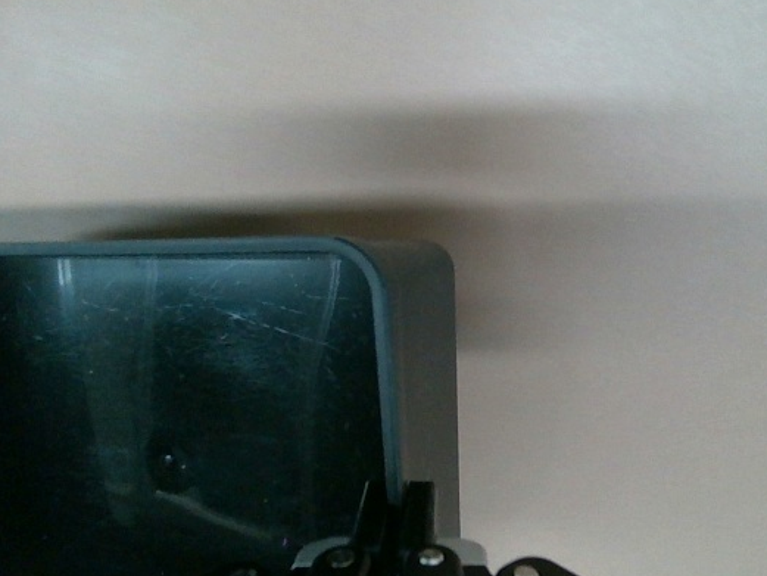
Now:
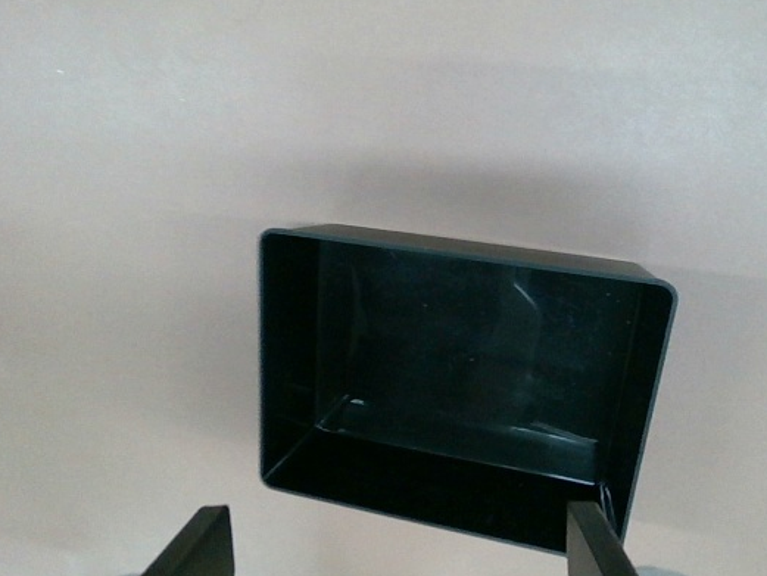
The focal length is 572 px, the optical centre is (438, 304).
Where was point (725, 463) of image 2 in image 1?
[695, 529]
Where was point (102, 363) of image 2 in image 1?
out of view
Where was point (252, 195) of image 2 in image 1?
out of view
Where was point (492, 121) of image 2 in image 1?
[266, 22]
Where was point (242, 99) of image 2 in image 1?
out of view
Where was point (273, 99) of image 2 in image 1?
out of view
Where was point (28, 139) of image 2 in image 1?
out of view
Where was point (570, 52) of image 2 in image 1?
out of view
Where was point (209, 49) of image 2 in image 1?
out of view
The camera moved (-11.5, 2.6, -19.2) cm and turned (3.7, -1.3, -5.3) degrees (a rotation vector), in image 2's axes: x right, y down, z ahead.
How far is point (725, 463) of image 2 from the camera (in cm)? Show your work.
In image 1: (695, 529)
Lens distortion: small
With the camera's turn undone = (695, 529) rotated by (-3.7, 1.3, 5.3) degrees = (694, 600)
Disparity in y = 600 - 463 = 137 px
Pixels from centre = 600 - 304 = 296 px
Depth = (focal length * move down - pixels from centre * move ahead) / disparity = (572 * 2.6 - 296 * (-19.2)) / 137 = (1487.2 - (-5683.2)) / 137 = 7170.4 / 137 = 52.3 cm
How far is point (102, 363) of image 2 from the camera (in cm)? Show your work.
In image 1: out of view, so can't triangulate
Depth ≈ 66.1 cm
